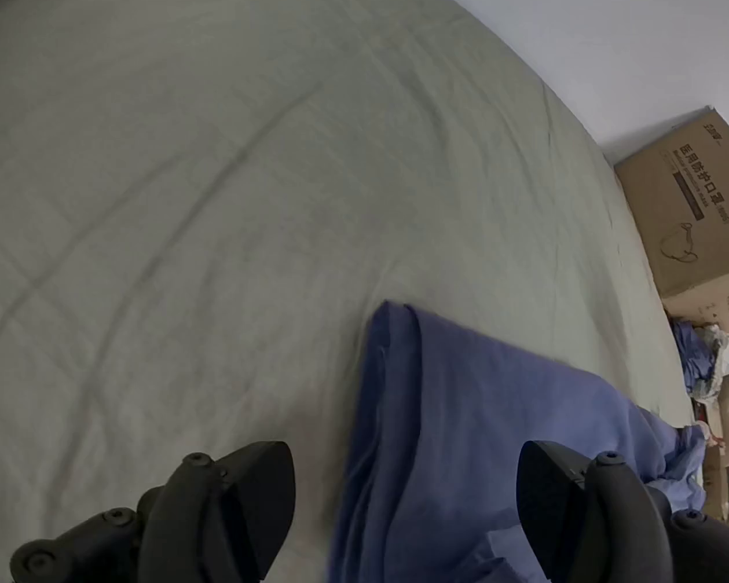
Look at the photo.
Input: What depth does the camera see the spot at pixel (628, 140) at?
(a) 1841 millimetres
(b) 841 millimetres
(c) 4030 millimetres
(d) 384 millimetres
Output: (b)
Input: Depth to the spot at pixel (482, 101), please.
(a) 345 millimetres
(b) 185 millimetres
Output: (a)
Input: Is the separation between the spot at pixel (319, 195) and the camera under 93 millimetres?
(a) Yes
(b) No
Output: (b)
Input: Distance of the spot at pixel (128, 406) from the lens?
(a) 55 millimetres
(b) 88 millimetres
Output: (b)
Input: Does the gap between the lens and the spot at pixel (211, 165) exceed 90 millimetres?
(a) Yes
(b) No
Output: (a)
